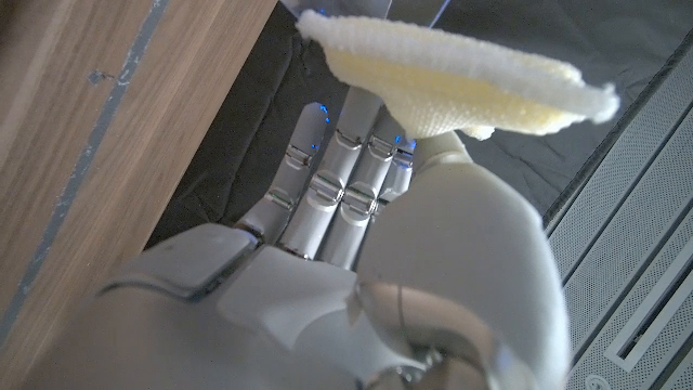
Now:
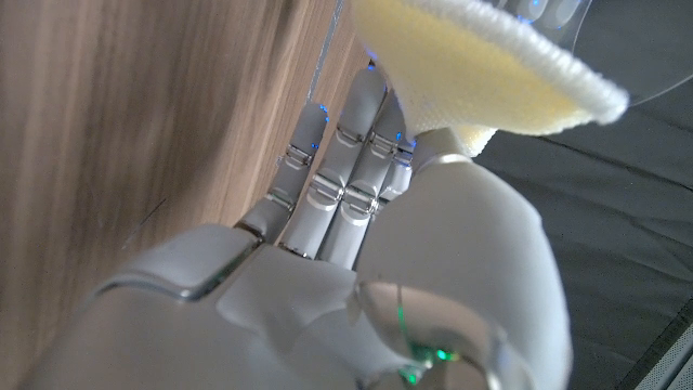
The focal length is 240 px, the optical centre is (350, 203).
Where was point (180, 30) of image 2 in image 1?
out of view
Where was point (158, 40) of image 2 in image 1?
out of view
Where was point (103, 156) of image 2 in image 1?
out of view
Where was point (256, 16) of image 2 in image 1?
out of view
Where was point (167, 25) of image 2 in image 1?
out of view
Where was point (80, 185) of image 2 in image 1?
out of view
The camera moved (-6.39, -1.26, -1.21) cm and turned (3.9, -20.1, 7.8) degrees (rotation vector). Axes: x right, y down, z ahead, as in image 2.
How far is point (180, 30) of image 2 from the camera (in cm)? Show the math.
In image 1: out of view, so can't triangulate
Depth by eye ≈ 13.7 cm
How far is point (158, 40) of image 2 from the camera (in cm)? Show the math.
In image 1: out of view, so can't triangulate
Depth by eye ≈ 12.9 cm
